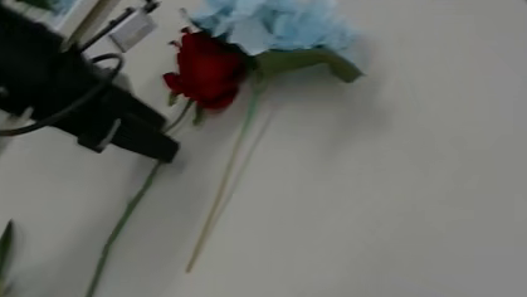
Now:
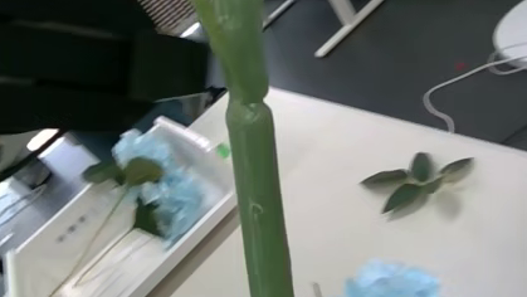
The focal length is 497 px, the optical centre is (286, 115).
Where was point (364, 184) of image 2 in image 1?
out of view
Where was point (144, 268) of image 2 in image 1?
hidden
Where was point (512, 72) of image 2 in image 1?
out of view
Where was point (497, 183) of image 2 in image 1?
out of view
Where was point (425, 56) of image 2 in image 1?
out of view
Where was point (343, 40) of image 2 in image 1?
out of view
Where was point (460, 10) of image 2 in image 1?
out of view
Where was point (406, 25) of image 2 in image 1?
out of view
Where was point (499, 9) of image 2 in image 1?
out of view
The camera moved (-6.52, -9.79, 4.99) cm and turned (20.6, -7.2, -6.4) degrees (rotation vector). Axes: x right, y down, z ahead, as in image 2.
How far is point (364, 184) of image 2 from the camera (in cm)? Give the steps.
Match in image 1: out of view, so can't triangulate
Depth by eye ~ 67.3 cm
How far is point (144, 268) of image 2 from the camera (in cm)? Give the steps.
Match in image 1: hidden, so can't triangulate
Depth by eye ~ 79.0 cm
